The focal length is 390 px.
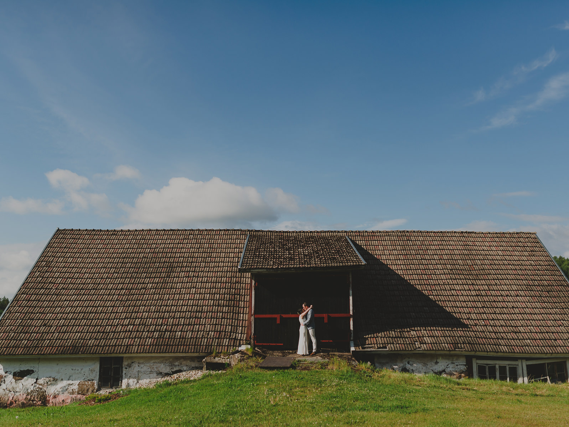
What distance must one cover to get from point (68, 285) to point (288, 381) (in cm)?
1083

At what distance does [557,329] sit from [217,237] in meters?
14.4

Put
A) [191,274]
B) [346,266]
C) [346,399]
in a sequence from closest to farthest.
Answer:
1. [346,399]
2. [346,266]
3. [191,274]

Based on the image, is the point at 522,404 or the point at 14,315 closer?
the point at 522,404

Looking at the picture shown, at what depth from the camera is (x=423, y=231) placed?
18758 millimetres

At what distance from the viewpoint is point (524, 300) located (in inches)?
604

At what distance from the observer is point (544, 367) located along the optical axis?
14.0m

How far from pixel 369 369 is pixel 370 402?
12.1 ft

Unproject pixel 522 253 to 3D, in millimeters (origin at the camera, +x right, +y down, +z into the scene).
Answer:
(11018, 1884, 17641)

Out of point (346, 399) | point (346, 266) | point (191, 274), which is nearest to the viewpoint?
point (346, 399)

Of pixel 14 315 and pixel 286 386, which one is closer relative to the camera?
pixel 286 386

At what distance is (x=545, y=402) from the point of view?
1023 centimetres

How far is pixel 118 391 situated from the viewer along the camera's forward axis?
42.6 ft

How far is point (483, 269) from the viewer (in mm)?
16656

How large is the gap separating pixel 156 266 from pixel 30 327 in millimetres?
4912

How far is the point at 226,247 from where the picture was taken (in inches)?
695

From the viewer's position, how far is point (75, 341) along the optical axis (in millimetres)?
13906

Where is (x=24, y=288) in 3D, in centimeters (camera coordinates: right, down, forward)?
(-1050, 306, 1584)

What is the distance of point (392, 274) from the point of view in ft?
53.2

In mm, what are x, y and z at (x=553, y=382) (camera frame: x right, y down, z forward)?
(9787, 6154, 13841)

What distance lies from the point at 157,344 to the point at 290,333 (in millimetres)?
4712

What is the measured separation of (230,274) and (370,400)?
8623 millimetres

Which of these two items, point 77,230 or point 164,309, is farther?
point 77,230
